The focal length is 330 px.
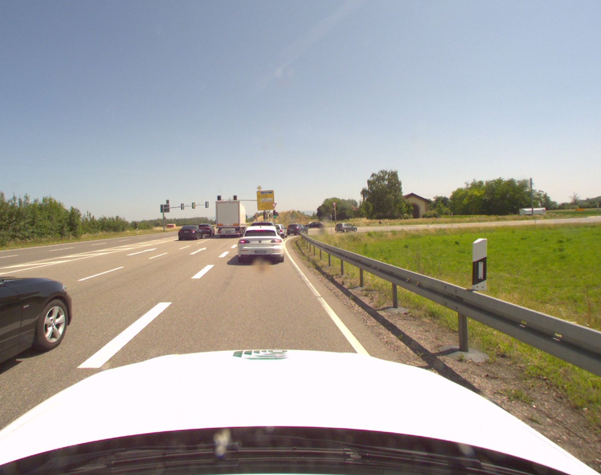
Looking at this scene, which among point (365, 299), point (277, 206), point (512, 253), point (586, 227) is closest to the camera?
point (365, 299)

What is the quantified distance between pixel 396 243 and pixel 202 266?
115 feet

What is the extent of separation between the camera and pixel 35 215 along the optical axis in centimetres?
2862

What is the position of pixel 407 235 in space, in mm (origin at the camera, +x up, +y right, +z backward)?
(361, 14514, -49496)

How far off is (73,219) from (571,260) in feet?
147

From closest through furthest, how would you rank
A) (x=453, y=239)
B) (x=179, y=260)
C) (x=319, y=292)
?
(x=319, y=292), (x=179, y=260), (x=453, y=239)

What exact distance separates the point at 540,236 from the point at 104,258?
47255 mm

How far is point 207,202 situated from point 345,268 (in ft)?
216

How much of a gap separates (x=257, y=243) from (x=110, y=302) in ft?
21.6

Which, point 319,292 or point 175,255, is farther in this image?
point 175,255

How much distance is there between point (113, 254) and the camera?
55.6 ft

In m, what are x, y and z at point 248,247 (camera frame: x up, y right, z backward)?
(-0.37, -2.02, -12.34)

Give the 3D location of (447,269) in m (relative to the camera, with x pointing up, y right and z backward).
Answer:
(-1.94, 9.01, -22.62)

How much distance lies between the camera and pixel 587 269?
2165 centimetres

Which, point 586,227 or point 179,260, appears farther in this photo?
point 586,227

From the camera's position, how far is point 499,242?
38.2 meters

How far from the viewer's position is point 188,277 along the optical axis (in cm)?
938

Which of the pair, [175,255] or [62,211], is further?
[62,211]

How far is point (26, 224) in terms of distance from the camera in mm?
29039

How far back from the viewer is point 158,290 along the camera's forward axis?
755 centimetres

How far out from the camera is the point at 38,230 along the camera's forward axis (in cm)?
2860

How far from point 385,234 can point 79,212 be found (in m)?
39.8

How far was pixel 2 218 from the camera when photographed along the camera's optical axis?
2468 cm
